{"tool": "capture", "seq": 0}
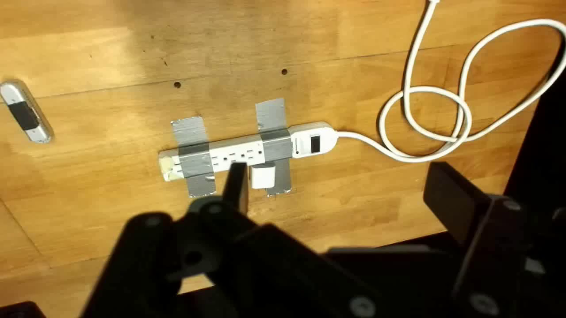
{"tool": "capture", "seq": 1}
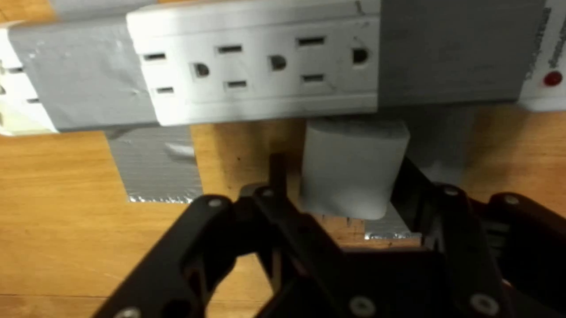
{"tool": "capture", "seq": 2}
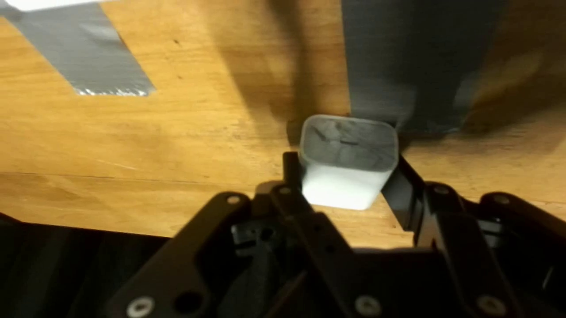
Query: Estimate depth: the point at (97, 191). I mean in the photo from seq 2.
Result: 11.6 in from the camera.
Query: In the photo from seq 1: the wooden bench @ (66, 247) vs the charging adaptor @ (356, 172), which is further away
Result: The wooden bench, it's more distant.
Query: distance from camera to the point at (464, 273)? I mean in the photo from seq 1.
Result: I'd say 3.0 in.
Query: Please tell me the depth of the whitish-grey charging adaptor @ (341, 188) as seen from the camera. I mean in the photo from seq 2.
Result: About 5.9 in.
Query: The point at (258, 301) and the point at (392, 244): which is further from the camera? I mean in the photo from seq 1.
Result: The point at (258, 301) is more distant.
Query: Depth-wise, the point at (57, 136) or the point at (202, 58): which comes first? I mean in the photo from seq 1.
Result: That's the point at (202, 58).
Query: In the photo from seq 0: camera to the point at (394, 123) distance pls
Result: Roughly 23.2 in.
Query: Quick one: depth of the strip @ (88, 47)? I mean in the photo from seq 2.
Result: 5.5 in or so.
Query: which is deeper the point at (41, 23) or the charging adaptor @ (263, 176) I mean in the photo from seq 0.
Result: the charging adaptor @ (263, 176)
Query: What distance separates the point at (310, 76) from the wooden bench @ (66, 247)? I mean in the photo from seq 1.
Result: Estimated: 8.4 in.
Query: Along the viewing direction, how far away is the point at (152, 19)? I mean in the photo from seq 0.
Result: It's roughly 16.6 in from the lens.
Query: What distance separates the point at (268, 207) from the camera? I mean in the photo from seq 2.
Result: 4.7 in from the camera.
